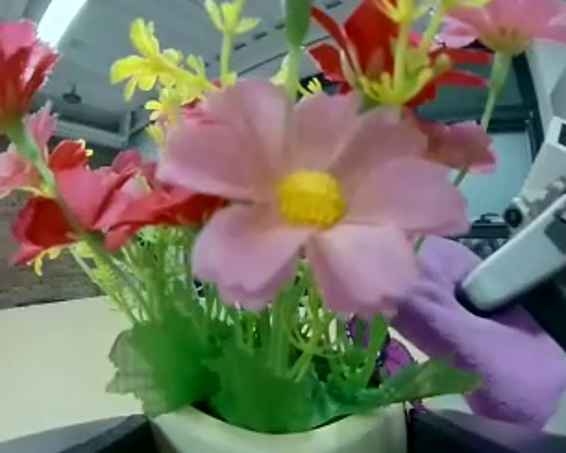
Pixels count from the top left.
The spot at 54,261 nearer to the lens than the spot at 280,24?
Nope.

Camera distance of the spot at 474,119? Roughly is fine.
2.1 meters.

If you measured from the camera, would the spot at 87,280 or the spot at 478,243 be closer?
The spot at 478,243.

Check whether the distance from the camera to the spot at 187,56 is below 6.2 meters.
Yep.

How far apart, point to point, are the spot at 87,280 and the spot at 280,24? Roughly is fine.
3.9 meters.

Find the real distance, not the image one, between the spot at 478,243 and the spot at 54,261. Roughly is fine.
4.6 meters.

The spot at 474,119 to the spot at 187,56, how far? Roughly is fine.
2.8 meters.

